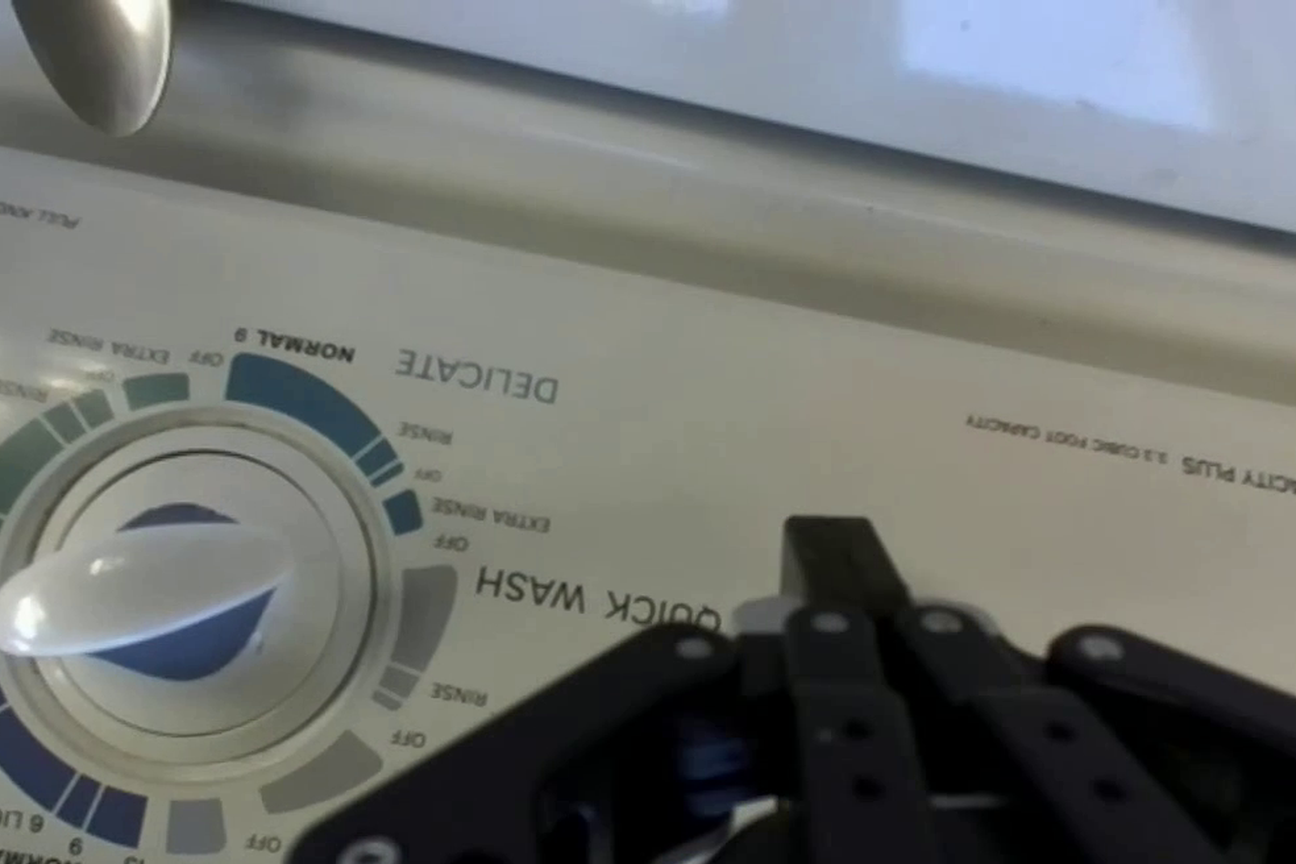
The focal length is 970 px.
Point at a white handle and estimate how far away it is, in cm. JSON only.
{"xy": [128, 594], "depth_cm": 15.0}
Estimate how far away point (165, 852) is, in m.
0.175
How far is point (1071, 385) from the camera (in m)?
0.204
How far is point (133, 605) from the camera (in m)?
0.150
